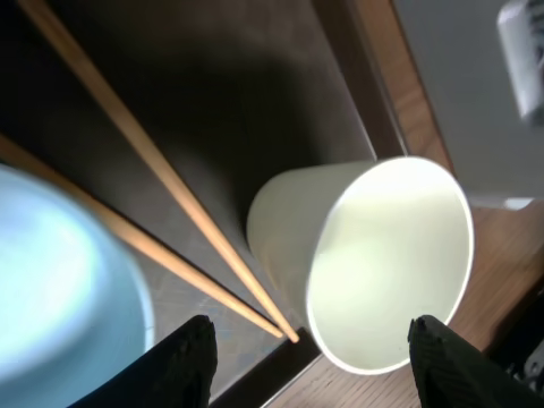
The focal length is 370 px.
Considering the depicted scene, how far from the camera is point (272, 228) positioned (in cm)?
15.0

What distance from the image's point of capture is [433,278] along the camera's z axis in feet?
0.463

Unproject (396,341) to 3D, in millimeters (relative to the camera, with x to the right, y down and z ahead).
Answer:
(47, 52, 134)

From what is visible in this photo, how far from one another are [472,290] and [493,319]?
1.73 inches

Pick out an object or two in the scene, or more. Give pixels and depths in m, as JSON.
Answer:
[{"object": "chopsticks", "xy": [169, 180], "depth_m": 0.169}, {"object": "cup", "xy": [382, 266], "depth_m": 0.163}]

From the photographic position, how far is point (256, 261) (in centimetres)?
19.2

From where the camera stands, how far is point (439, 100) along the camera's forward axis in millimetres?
218

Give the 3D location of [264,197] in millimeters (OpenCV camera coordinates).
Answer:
(-3, -3, 174)

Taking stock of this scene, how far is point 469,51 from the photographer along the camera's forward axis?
18.3cm

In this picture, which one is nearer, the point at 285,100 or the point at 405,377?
the point at 285,100

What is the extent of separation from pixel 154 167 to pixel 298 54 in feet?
0.294

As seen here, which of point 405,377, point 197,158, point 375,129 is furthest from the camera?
point 405,377

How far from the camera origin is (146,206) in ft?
0.555

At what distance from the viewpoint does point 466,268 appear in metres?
0.130

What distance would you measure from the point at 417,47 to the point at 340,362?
0.181m

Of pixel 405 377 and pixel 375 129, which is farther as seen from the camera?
pixel 405 377

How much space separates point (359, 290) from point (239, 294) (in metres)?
0.063

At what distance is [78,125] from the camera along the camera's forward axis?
6.09 inches
